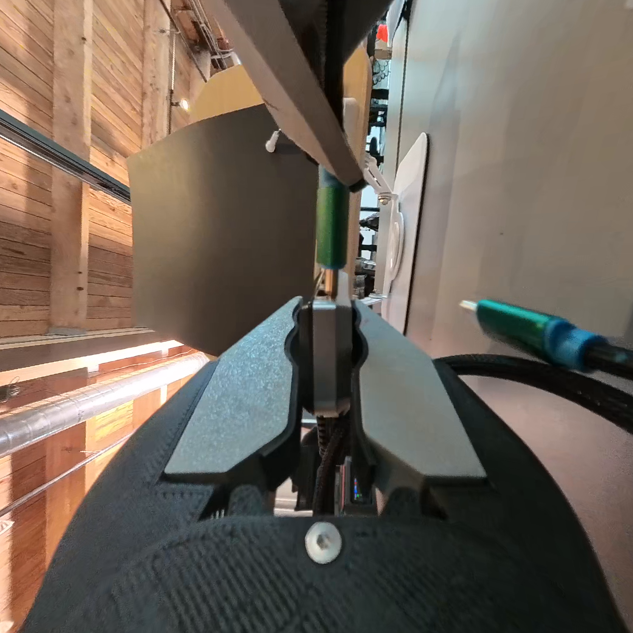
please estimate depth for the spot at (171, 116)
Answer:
about 4780 millimeters
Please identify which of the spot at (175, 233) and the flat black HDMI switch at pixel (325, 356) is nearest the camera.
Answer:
the flat black HDMI switch at pixel (325, 356)
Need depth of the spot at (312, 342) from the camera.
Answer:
about 98 millimeters
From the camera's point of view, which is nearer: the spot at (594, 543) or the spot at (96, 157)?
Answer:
the spot at (594, 543)
